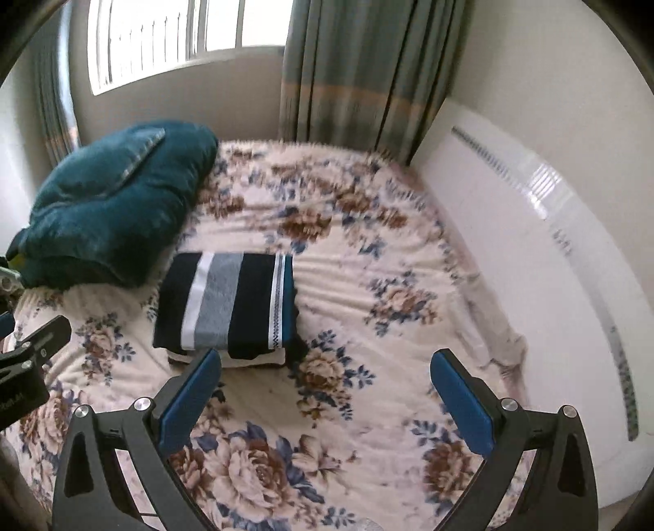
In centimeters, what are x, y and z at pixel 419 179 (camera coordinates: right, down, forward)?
(44.7, -47.9, 114.4)

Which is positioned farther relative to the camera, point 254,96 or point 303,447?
point 254,96

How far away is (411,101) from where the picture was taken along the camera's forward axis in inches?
41.87

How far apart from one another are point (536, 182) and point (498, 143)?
0.853 ft

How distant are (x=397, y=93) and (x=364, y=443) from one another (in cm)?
145.3

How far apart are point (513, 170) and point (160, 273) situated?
1.186m

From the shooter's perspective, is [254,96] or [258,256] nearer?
[258,256]

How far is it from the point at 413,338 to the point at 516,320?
1.268 ft

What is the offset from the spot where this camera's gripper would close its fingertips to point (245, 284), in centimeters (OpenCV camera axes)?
(-16.3, -1.8, 32.4)

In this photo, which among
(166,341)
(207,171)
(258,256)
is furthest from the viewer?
(207,171)

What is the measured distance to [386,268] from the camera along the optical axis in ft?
2.299

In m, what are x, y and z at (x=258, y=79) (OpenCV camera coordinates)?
(-0.378, -1.013, 0.968)

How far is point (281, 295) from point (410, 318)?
1.128 feet

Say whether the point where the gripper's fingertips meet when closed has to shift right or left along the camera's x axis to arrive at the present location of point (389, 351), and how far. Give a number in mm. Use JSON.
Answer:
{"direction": "right", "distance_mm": 135}

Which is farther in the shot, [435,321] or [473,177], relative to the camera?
[473,177]

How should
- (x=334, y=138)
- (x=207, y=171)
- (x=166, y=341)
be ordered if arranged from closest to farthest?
(x=166, y=341)
(x=207, y=171)
(x=334, y=138)

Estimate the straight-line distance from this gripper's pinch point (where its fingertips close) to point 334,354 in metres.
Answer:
0.427

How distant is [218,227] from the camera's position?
690 mm

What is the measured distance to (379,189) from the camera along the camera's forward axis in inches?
36.90

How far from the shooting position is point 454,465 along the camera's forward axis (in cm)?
39.2

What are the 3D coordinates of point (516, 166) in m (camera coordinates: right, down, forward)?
(0.666, -0.387, 0.651)

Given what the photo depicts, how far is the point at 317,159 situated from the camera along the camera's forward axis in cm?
100.6

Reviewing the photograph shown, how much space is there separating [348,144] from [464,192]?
723mm

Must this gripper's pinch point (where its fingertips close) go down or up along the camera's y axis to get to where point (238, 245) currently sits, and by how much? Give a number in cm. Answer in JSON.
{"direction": "up", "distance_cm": 11.8}

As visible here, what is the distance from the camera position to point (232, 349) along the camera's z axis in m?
0.375

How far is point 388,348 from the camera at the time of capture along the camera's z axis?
55.8 centimetres

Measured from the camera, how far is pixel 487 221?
788 mm
